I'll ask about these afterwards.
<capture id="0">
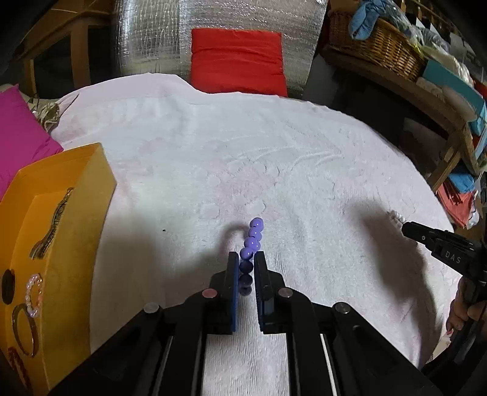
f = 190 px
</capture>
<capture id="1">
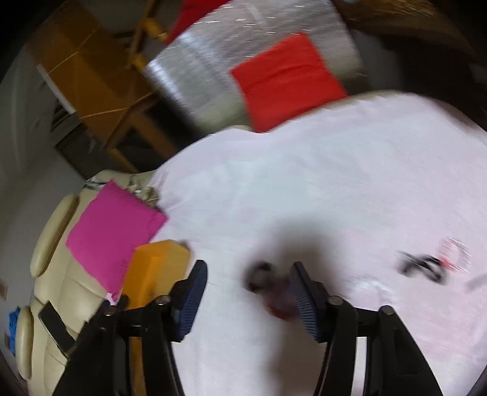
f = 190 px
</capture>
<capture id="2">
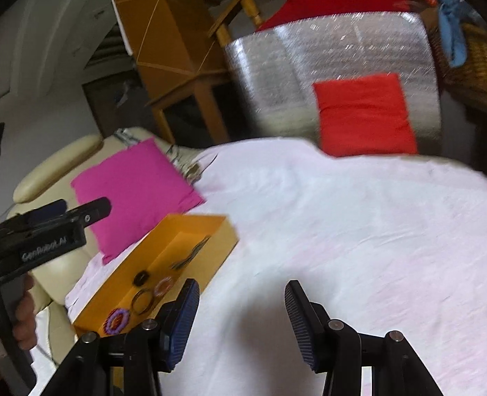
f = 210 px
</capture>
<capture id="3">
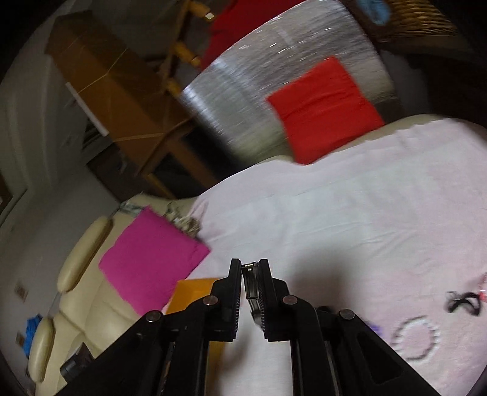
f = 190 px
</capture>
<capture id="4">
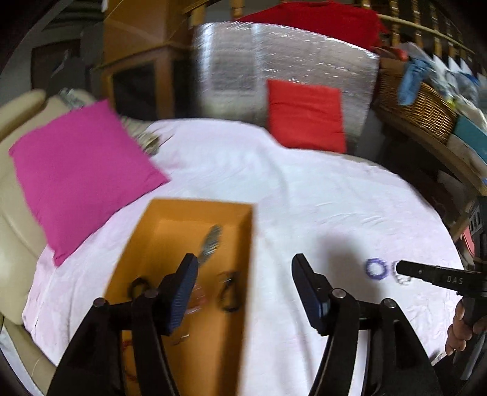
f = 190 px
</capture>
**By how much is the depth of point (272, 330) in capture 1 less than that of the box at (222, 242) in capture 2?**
174 mm

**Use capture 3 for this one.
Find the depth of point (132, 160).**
990 mm

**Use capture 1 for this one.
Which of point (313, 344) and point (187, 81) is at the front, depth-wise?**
Point (313, 344)

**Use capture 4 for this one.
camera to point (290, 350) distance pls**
198 mm

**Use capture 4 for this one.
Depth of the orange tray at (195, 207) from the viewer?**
333 mm

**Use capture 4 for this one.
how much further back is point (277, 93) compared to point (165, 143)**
222 mm

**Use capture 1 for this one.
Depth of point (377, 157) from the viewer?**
259 mm

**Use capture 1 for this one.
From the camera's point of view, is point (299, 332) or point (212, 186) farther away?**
Point (212, 186)

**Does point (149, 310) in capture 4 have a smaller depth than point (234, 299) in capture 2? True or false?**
True

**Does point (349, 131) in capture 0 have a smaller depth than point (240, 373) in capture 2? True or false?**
False

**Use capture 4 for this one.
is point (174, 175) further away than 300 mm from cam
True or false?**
True

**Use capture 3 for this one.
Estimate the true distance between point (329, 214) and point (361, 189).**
94 mm

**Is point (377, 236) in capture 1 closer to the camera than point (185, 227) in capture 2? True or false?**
True

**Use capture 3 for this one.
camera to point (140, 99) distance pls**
748 mm

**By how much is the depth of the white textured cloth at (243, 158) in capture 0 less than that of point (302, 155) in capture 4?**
385 mm

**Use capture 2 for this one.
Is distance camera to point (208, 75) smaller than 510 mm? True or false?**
False

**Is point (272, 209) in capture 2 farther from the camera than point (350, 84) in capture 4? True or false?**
False

